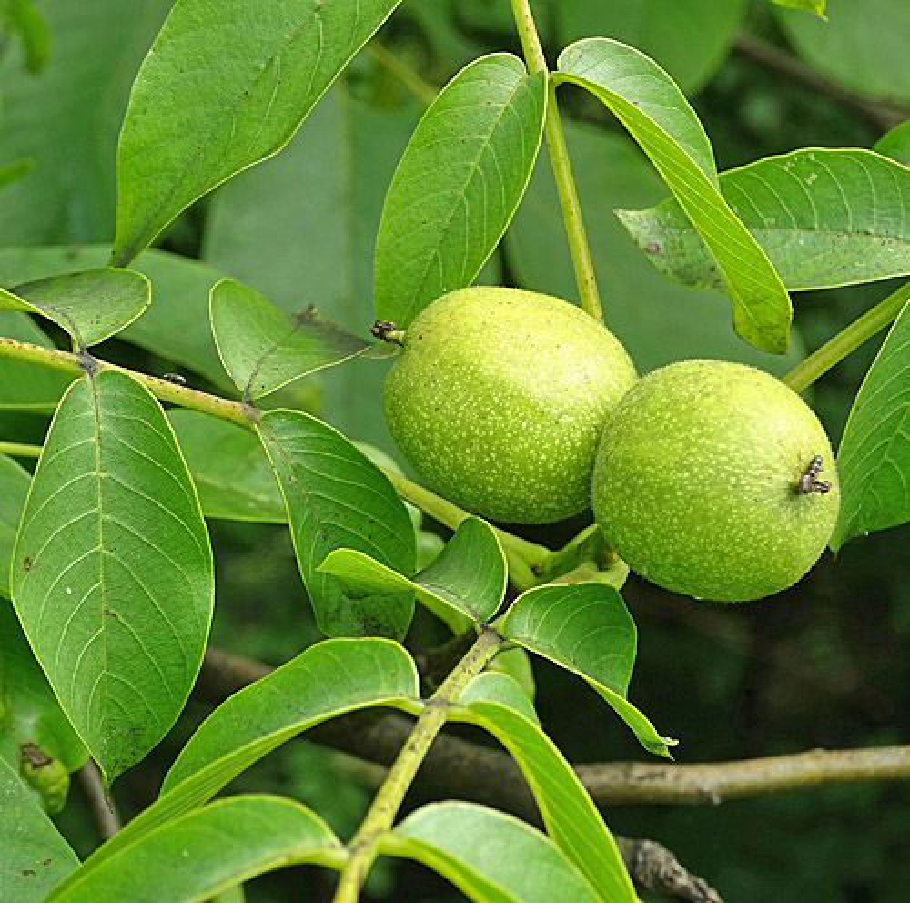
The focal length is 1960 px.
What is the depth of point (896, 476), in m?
0.361
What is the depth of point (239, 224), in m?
0.515
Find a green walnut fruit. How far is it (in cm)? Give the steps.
Position in the image: (505, 401)
Edge pixels: (444, 295), (572, 514)
Span in pixels = sqrt((572 - 444)**2 + (514 - 295)**2) = 254 px
True span ~ 4.6 cm
Depth = focal length * true span / span in pixels = 1960 * 4.6 / 254 = 35.5 cm
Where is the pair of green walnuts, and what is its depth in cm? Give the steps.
Position in the image: (614, 441)
Edge pixels: (399, 357), (832, 528)
Span in pixels = sqrt((832 - 399)**2 + (528 - 357)**2) = 466 px
True span ~ 8.3 cm
Depth = focal length * true span / span in pixels = 1960 * 8.3 / 466 = 34.9 cm
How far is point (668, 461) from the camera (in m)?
0.338
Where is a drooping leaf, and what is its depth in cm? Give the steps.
Position in the image: (115, 570)
Edge pixels: (104, 370), (122, 771)
Span in pixels = sqrt((122 - 104)**2 + (771 - 370)**2) = 401 px
True span ~ 6.6 cm
Depth = focal length * true span / span in pixels = 1960 * 6.6 / 401 = 32.3 cm
